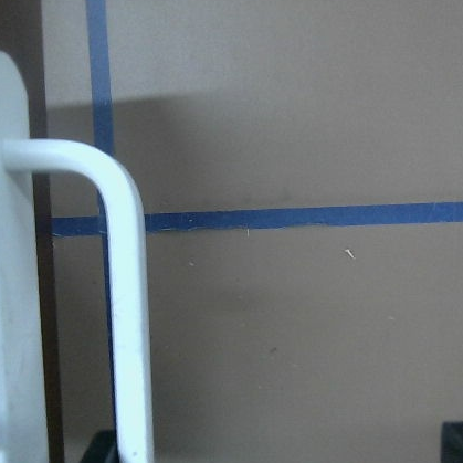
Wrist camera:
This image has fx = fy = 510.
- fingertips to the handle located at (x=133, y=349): 2.5 inches
